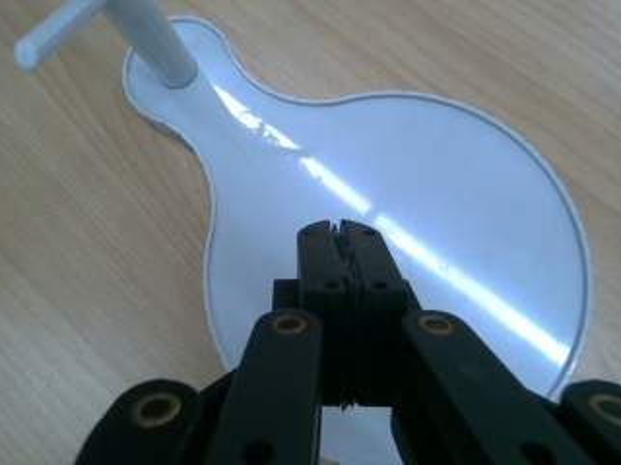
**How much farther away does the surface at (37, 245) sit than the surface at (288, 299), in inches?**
approximately 5.0 in

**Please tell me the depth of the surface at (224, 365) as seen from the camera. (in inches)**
approximately 8.0 in

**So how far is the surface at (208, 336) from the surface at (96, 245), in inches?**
approximately 3.0 in

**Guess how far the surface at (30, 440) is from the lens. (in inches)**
approximately 8.2 in

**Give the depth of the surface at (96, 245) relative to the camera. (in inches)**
approximately 8.5 in

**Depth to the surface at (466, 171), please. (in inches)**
approximately 7.6 in

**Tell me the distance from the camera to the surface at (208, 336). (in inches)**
approximately 8.1 in

